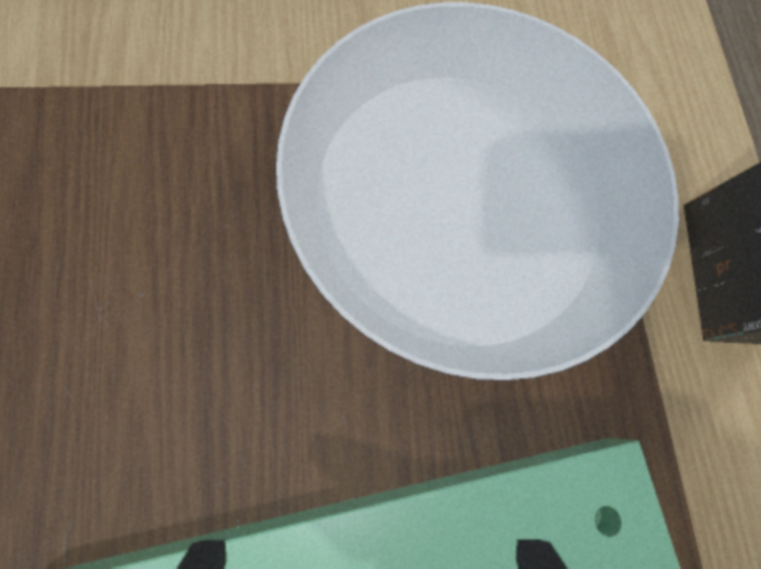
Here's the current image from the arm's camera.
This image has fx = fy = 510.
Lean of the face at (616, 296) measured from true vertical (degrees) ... 24
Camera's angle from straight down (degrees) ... 16
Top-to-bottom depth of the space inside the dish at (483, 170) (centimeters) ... 3
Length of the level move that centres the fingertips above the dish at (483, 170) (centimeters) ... 12
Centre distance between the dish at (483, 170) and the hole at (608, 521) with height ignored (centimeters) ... 12
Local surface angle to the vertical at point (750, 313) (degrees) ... 0
